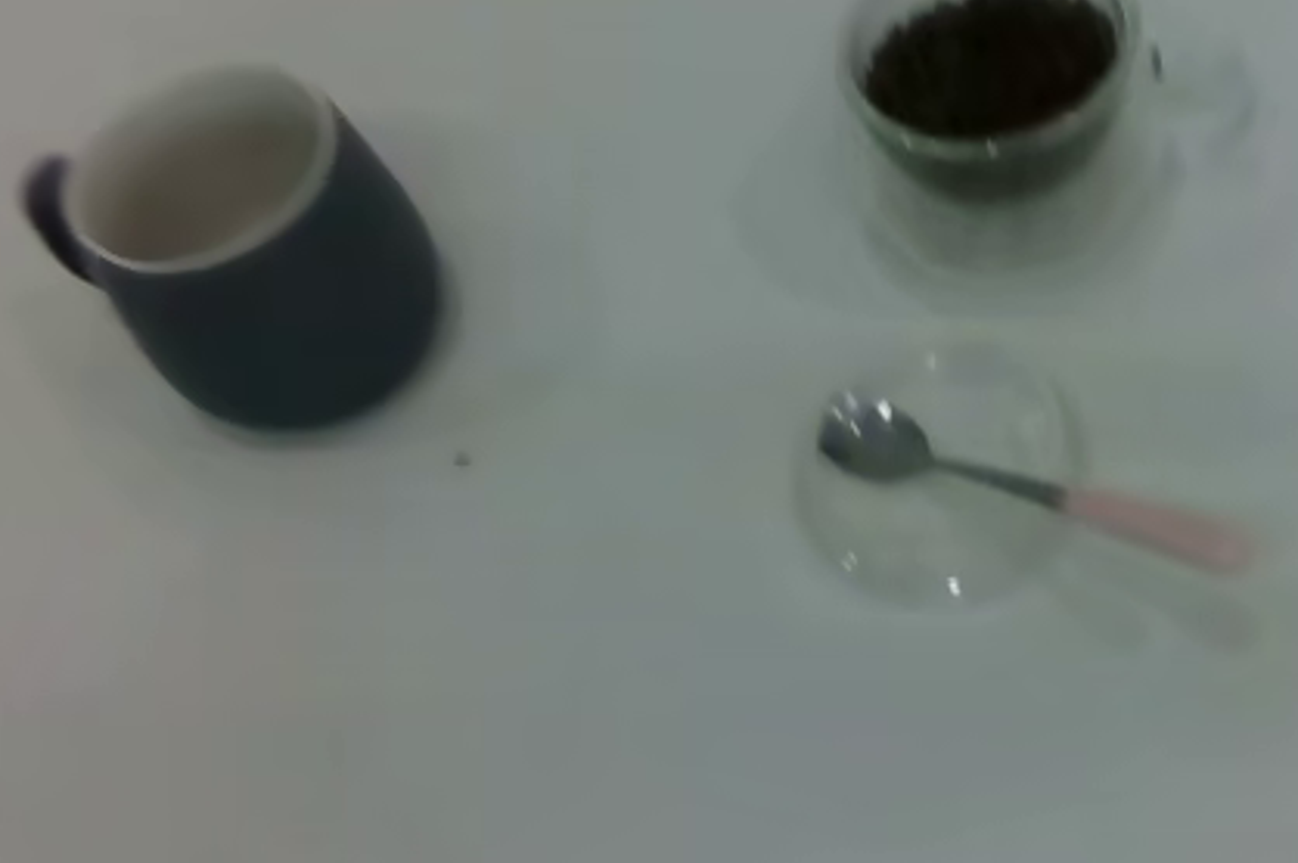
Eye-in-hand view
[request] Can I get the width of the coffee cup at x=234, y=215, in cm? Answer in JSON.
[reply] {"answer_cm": 11.0}
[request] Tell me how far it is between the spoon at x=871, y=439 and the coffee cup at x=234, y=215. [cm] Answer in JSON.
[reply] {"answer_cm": 20.6}
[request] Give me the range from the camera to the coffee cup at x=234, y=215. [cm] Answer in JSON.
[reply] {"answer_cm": 57.9}
